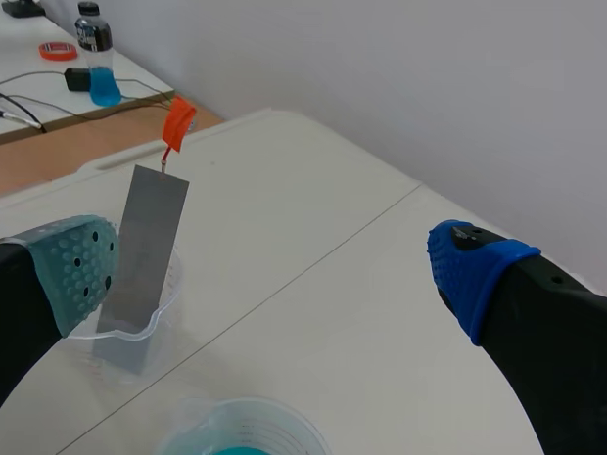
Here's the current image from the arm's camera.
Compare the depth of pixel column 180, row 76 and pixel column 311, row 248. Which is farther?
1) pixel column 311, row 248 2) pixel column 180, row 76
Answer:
2)
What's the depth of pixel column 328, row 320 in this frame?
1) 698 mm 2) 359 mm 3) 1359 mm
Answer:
2)
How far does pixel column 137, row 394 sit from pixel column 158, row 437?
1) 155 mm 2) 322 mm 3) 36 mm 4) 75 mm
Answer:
3)
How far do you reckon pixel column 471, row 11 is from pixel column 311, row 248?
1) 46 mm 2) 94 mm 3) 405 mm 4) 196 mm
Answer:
3)
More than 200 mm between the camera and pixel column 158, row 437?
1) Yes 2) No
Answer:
1)
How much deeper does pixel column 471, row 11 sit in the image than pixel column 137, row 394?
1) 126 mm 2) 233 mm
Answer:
2)
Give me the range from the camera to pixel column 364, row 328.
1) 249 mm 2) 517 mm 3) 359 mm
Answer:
3)
